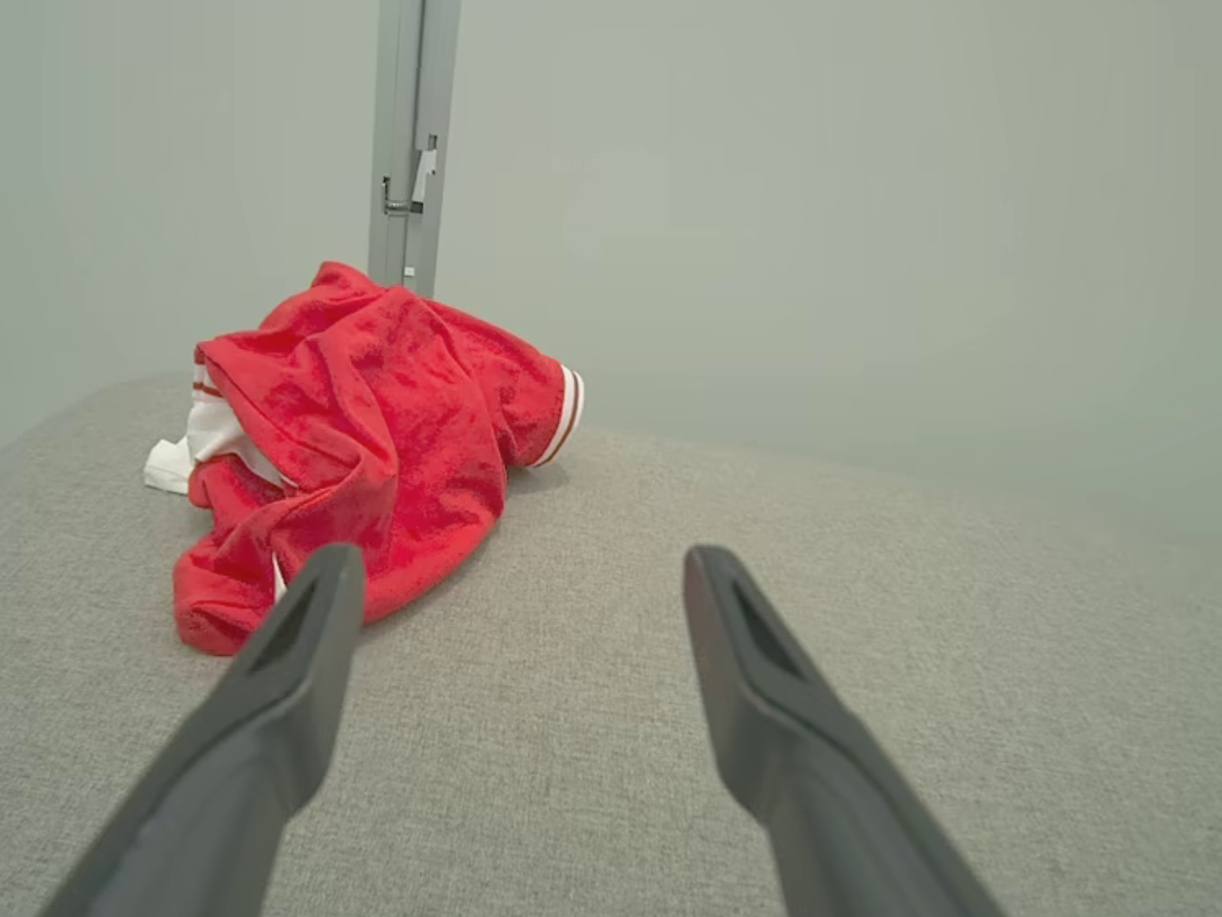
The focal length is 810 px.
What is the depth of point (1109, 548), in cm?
48.7
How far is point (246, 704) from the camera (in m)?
0.084
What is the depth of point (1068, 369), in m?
0.748
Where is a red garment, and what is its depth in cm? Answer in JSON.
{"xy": [366, 445], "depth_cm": 31.2}
